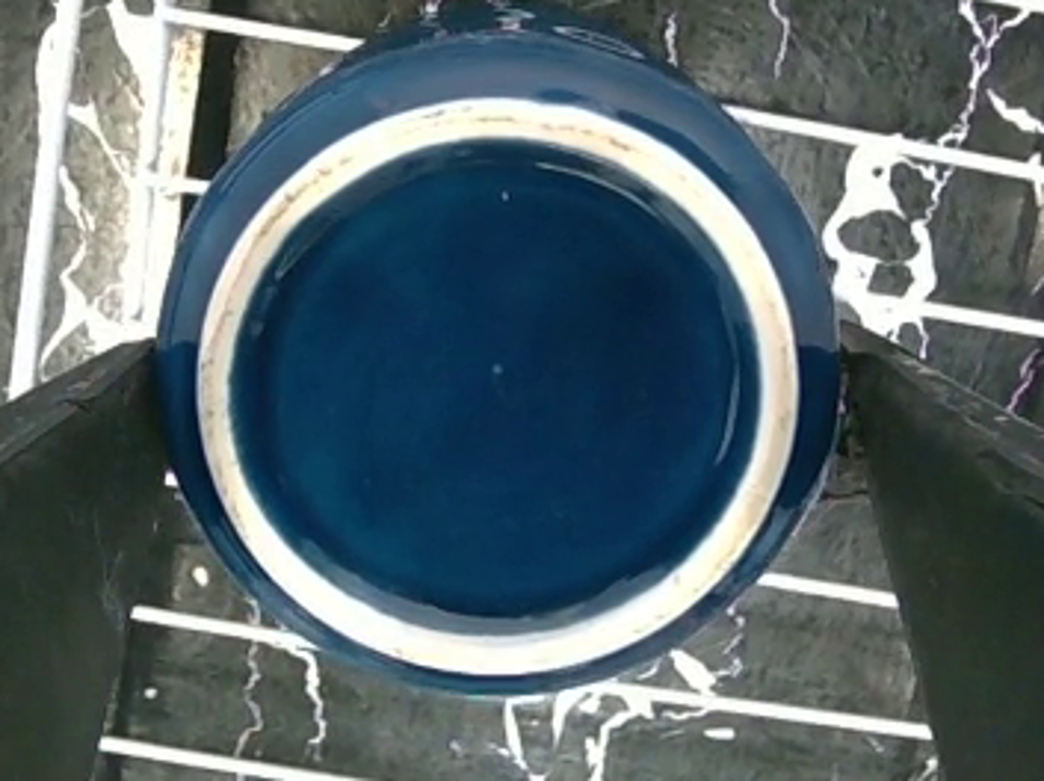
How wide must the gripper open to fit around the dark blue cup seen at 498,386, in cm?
7.9 cm

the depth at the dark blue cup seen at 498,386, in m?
0.133 m

